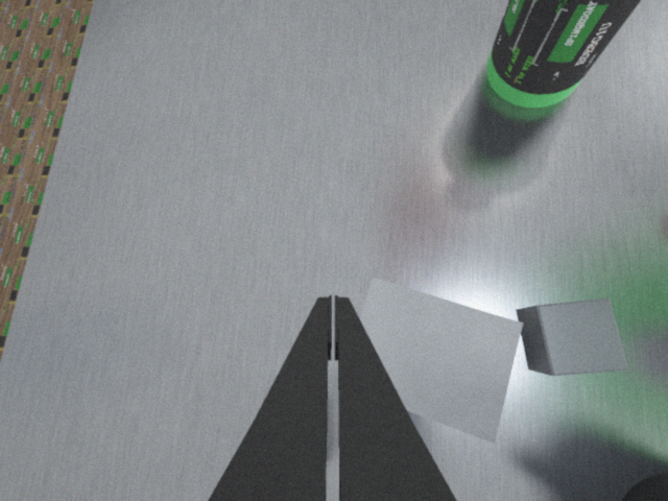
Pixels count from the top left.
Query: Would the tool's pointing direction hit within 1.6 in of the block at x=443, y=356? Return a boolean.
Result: False
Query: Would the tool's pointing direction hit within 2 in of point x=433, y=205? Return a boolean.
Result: False
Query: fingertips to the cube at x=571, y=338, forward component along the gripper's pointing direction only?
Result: 1.6 in
